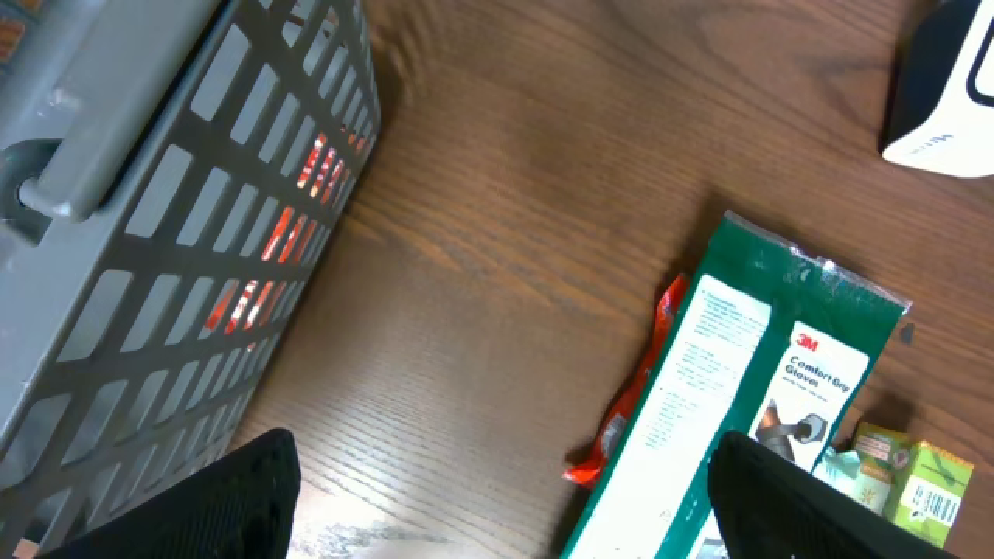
* **Fingers up or down in cam image for the green box at (934, 475):** down
* **Fingers up or down in cam image for the grey basket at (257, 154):** up
* **the grey basket left-right offset from the jaws (cm; use signs: + is left):** 8.4
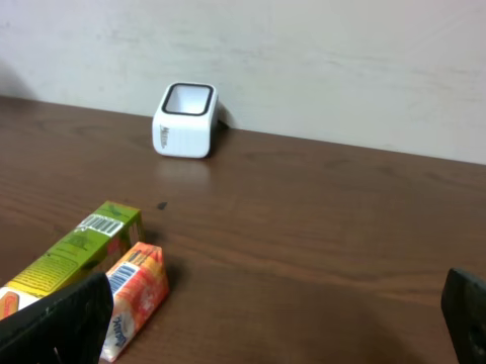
* **the orange plastic-wrapped packet left-right offset from the jaws (cm; use signs: + is left):** 10.0
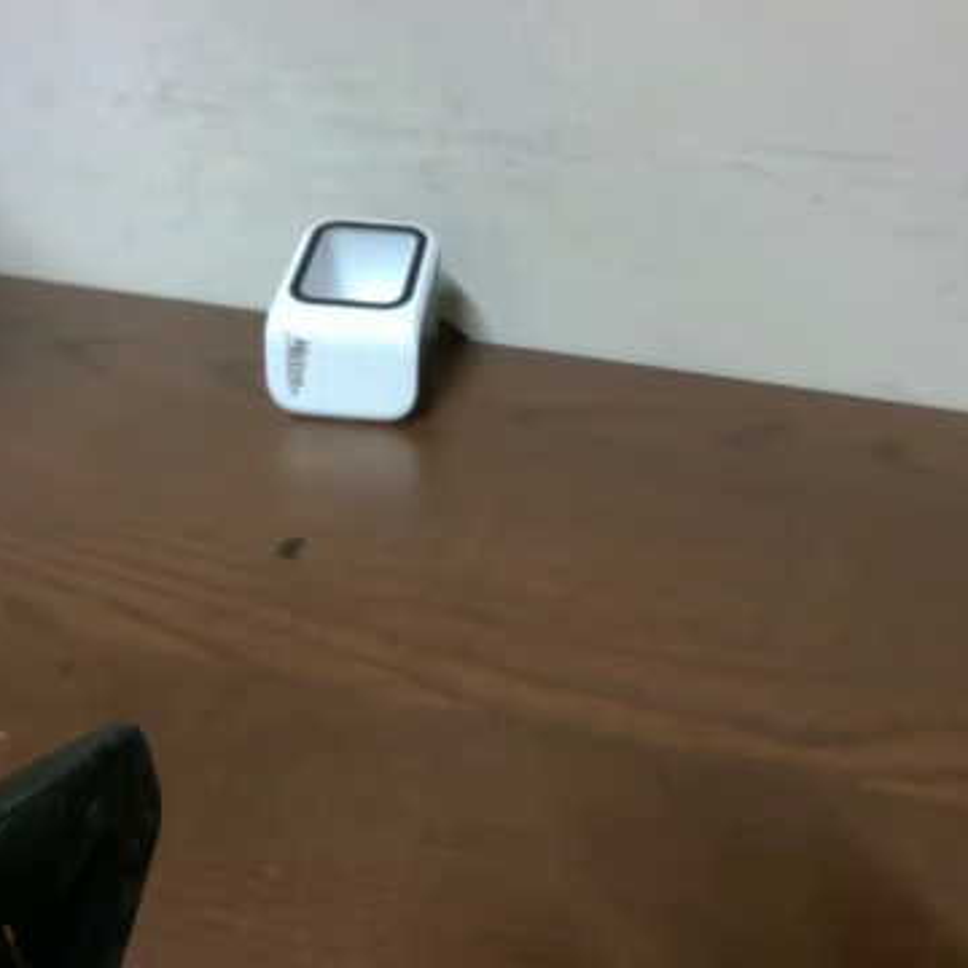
* **the white scanner left-right offset from the jaws (cm; count left as positive):** 13.2
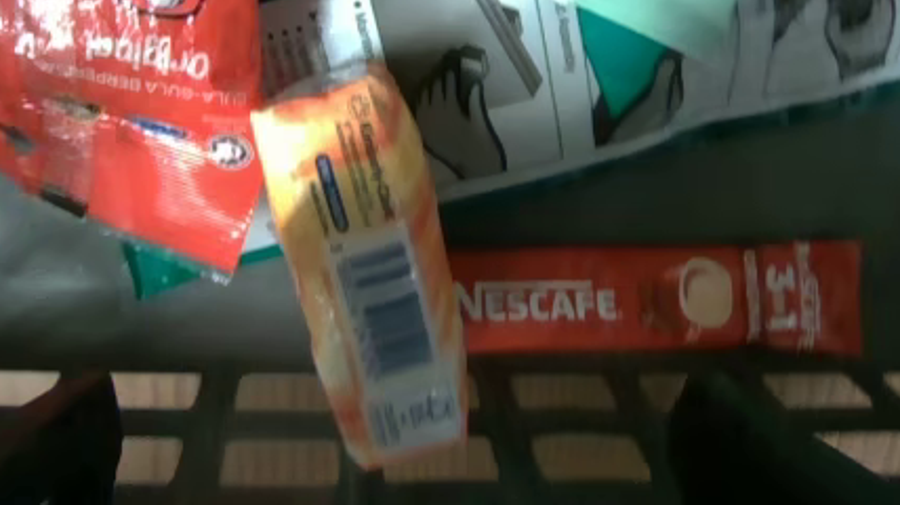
* **the packet at (339, 146) left-right offset from the jaws (cm; use signs: + is left):** 0.7
